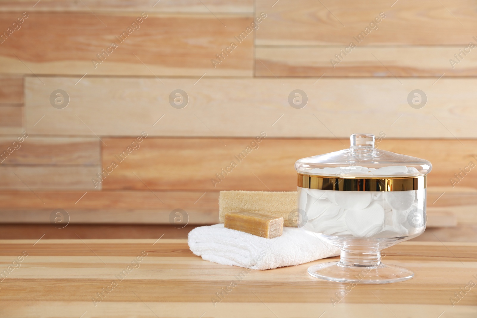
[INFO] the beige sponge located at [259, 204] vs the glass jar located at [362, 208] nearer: The glass jar.
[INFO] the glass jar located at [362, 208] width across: 17.0 centimeters.
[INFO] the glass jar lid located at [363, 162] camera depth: 69.1 centimeters.
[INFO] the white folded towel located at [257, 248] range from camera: 73.8 centimeters.
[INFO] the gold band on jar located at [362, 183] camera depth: 67.1 centimeters.
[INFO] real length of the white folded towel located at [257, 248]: 19.5 centimeters.
